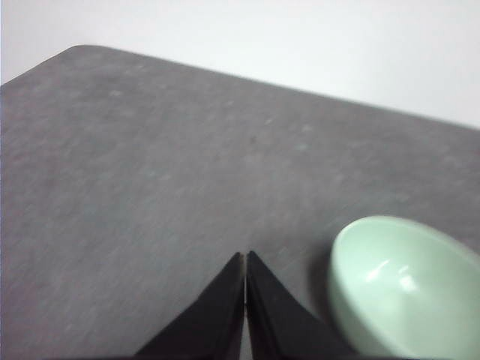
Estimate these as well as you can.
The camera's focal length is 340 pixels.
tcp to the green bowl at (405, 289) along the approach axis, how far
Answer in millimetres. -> About 140 mm
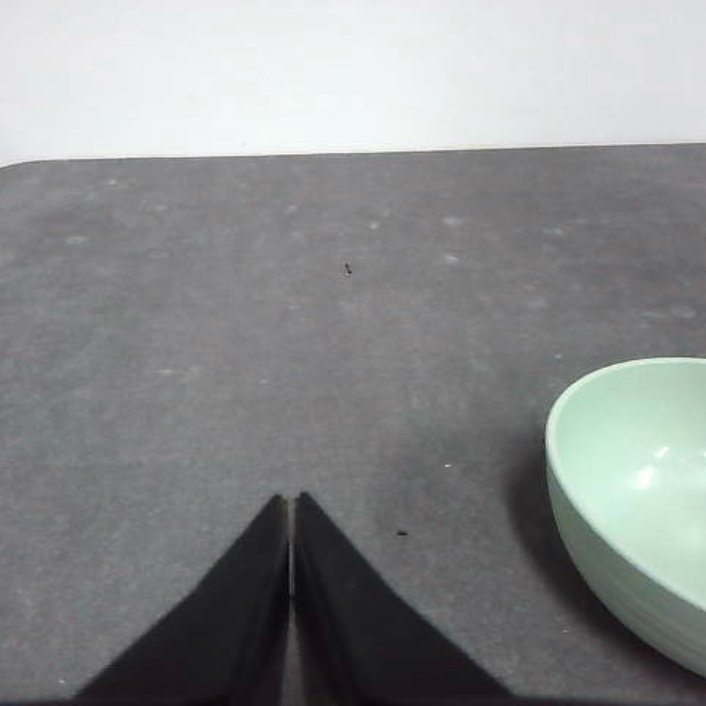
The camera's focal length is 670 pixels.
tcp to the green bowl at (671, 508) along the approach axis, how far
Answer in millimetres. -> About 131 mm
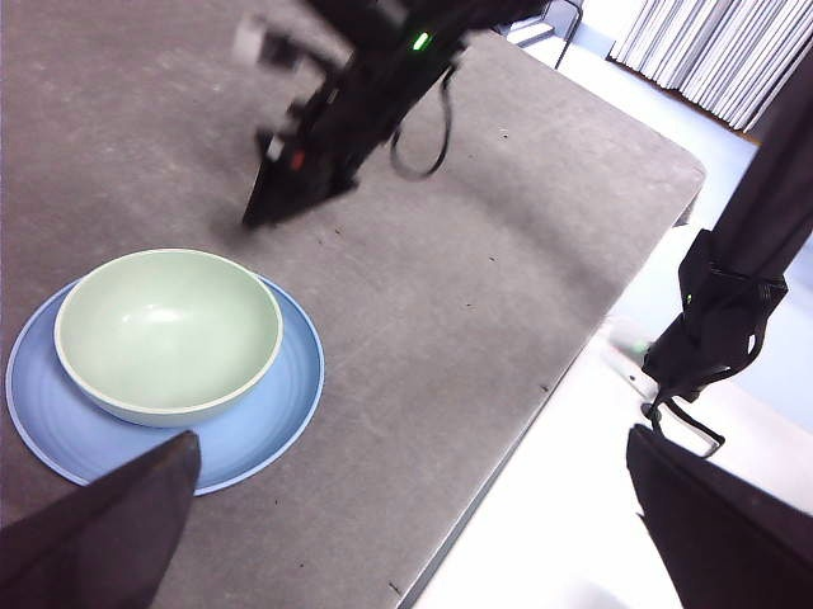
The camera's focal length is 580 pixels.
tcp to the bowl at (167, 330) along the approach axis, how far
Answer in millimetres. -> About 305 mm
